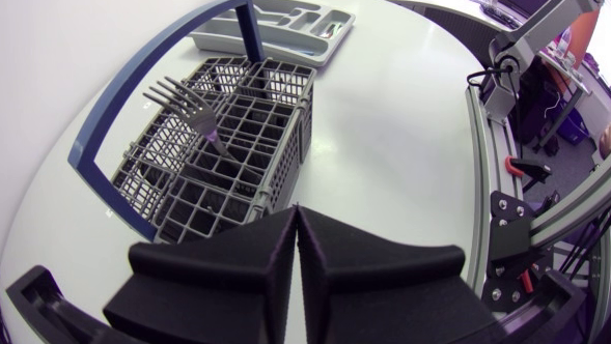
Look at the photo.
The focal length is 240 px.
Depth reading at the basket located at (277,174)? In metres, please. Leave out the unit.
0.189
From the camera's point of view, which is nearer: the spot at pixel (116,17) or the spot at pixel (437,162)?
spot at pixel (437,162)
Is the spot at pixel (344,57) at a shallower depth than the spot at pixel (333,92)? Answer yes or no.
No.
